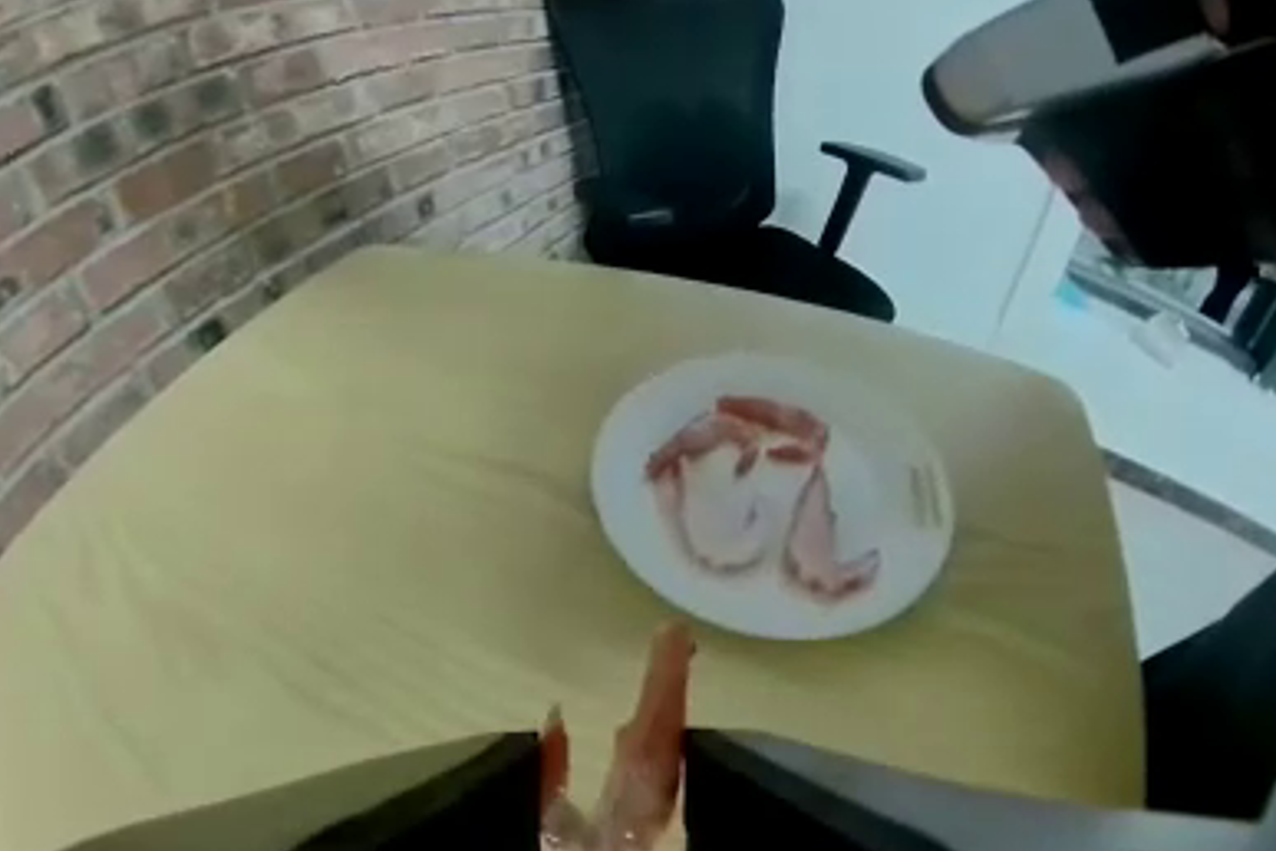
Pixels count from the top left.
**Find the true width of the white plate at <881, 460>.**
roughly 0.151 m

